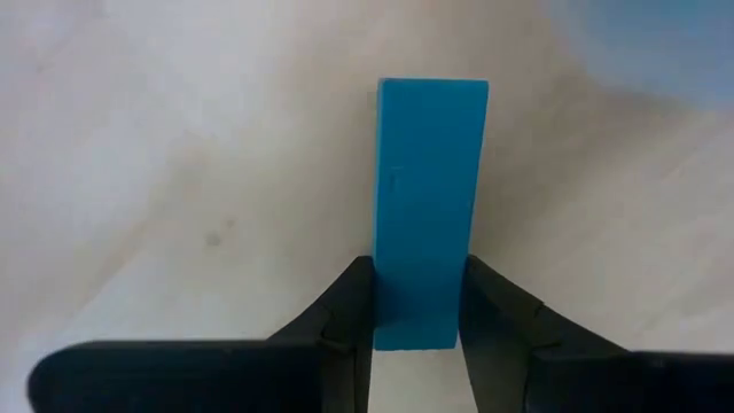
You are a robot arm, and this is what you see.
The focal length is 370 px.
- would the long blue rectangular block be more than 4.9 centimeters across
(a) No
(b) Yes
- a
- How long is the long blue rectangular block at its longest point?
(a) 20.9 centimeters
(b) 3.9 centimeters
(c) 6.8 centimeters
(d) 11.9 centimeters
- c
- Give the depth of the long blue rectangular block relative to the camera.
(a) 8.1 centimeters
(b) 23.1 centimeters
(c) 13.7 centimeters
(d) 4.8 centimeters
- a
